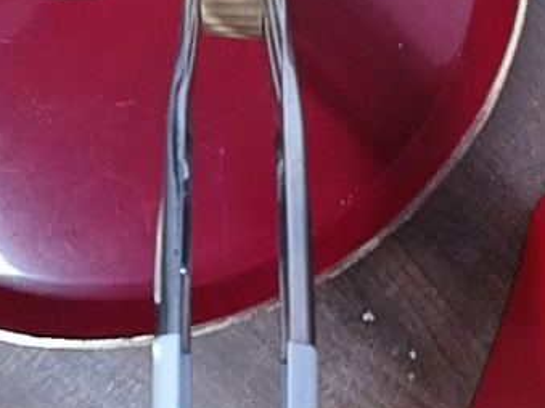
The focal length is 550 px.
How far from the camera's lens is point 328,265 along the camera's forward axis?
0.502 ft

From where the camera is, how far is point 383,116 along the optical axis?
175mm

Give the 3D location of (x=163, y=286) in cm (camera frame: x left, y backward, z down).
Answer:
(1.6, -8.0, 1.2)

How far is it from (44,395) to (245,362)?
0.076 metres

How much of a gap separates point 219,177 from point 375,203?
0.050 metres

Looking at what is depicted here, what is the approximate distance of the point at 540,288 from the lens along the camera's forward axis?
0.158 meters

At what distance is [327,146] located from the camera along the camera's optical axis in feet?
0.575

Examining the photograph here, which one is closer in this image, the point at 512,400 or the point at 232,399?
the point at 512,400

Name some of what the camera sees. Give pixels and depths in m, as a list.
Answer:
- red box [524, 352]: 0.155 m

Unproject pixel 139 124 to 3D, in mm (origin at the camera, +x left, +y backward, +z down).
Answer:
(44, -175, -26)

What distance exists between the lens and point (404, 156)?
0.567 feet

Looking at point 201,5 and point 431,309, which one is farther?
point 431,309

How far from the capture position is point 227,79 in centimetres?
17.5

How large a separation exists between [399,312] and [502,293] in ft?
0.127

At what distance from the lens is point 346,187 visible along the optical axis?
17.4 cm

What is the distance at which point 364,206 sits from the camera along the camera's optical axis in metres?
0.169

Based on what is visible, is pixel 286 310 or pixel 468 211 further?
pixel 468 211
